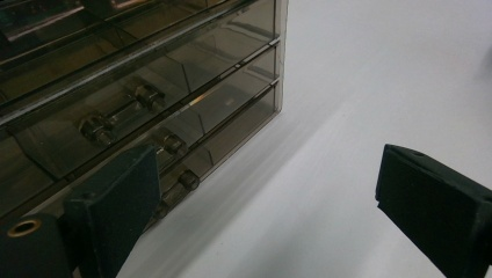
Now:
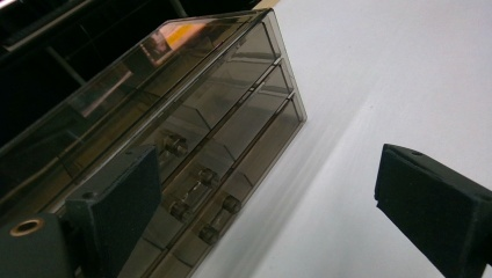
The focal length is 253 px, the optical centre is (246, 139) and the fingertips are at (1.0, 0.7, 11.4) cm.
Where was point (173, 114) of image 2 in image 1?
[149, 64]
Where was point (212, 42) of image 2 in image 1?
[207, 0]
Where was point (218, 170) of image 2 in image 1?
[186, 140]
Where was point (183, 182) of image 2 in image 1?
[143, 142]
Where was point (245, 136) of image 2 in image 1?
[220, 111]
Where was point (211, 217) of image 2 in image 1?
[164, 189]
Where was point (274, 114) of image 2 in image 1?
[253, 97]
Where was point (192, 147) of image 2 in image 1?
[166, 107]
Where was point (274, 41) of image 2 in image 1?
[278, 19]
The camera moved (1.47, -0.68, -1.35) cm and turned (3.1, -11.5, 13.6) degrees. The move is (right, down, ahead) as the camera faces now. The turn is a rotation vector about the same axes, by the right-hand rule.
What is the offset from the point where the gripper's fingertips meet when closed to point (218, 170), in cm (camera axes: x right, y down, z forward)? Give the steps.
Match in image 1: (186, 140)
Lens distortion: small
With the camera's turn undone = (186, 140) rotated by (-3.1, 11.5, -13.6) degrees = (241, 161)
Parallax in x = 241 - 218 = 23 px
Pixels from centre = 241 - 246 = -5 px
Depth = (focal length × move right - pixels from centre × move ahead) / parallax = (253 × 1.47 - (-5) × (-1.35)) / 23 = (371.91 - 6.75) / 23 = 365.16 / 23 = 15.9 cm
Right of the camera = (x - centre x) × depth / focal length = (218 - 246) × 15.9 / 253 = -1.8 cm
Down from the camera = (y - centre y) × depth / focal length = (170 - 139) × 15.9 / 253 = 1.9 cm
Offset = (right, down, depth) - fingertips = (-1.8, 1.9, 15.9) - (1.0, 0.7, 11.4) = (-2.8, 1.2, 4.5) cm
Would closing now pinch that exact spot? no
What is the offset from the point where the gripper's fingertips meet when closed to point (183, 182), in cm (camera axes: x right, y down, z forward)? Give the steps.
Match in image 1: (143, 142)
Lens distortion: small
With the camera's turn undone = (143, 142) rotated by (-3.1, 11.5, -13.6) degrees = (203, 172)
Parallax in x = 203 - 183 = 20 px
Pixels from centre = 203 - 246 = -43 px
Depth = (focal length × move right - pixels from centre × move ahead) / parallax = (253 × 1.47 - (-43) × (-1.35)) / 20 = (371.91 - 58.05) / 20 = 313.86 / 20 = 15.7 cm
Right of the camera = (x - centre x) × depth / focal length = (183 - 246) × 15.7 / 253 = -3.9 cm
Down from the camera = (y - centre y) × depth / focal length = (182 - 139) × 15.7 / 253 = 2.7 cm
Offset = (right, down, depth) - fingertips = (-3.9, 2.7, 15.7) - (1.0, 0.7, 11.4) = (-4.9, 2.0, 4.3) cm
Would closing now pinch that exact spot? no
